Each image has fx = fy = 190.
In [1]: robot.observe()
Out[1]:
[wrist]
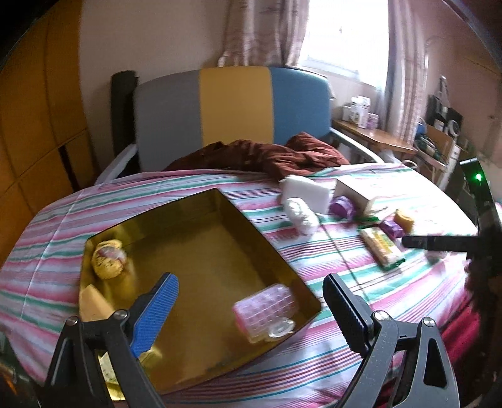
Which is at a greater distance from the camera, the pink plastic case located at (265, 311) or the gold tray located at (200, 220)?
the gold tray
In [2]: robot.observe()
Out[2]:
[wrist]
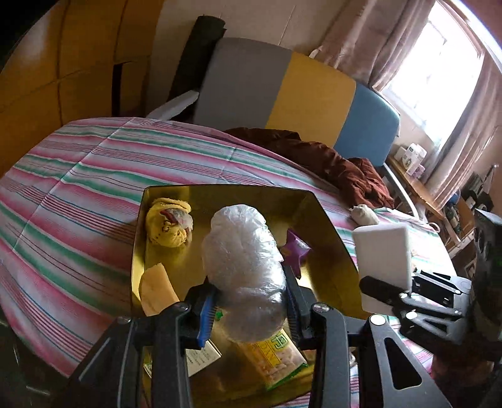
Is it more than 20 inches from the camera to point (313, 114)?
yes
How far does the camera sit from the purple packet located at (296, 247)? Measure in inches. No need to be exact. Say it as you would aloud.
ten inches
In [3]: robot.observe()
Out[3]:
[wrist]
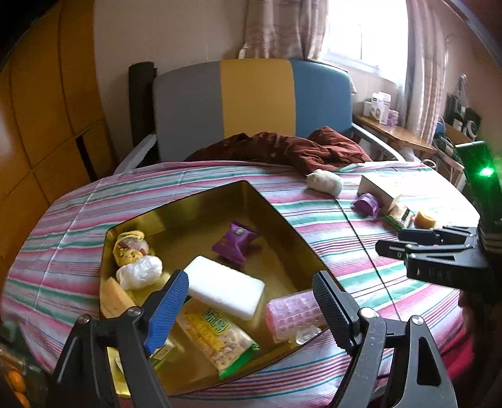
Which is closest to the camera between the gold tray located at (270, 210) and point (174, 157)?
the gold tray located at (270, 210)
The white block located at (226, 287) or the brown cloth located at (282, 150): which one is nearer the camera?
the white block
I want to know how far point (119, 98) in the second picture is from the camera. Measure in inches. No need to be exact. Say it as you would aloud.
twenty-eight inches
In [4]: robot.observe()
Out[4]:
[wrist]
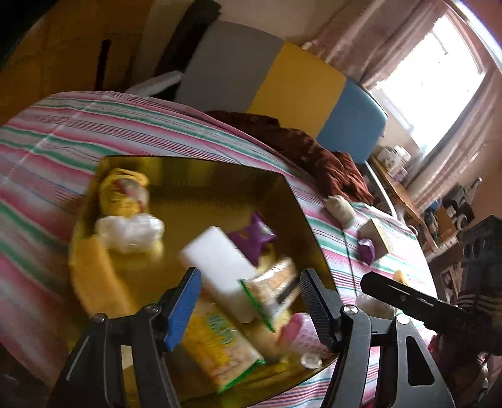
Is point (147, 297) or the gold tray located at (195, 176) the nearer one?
point (147, 297)
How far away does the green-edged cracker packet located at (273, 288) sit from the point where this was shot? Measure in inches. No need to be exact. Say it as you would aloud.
eight inches
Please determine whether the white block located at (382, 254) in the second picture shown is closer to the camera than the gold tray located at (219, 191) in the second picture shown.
yes
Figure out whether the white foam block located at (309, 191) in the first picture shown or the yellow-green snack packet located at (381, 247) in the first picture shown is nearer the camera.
the yellow-green snack packet
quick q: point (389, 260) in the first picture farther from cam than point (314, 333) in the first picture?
yes
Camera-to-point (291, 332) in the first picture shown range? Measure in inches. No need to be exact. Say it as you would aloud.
seven inches
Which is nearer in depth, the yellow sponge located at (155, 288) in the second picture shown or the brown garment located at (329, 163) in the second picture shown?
the yellow sponge
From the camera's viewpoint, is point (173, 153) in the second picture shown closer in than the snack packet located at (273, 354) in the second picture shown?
no
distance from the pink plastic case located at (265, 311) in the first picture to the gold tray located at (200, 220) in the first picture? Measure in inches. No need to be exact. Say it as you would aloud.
nine inches
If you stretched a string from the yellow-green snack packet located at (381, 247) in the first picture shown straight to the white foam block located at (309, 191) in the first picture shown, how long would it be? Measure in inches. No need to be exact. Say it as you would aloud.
seven inches
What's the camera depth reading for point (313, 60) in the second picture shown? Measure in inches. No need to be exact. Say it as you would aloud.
twenty-seven inches
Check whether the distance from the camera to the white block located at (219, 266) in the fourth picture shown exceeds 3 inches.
yes
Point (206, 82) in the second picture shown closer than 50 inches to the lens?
yes
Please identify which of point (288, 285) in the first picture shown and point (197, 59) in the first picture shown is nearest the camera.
point (288, 285) in the first picture shown
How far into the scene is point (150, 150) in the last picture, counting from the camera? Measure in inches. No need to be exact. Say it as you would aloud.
twelve inches
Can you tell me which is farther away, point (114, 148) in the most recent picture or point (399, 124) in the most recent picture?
point (399, 124) in the most recent picture
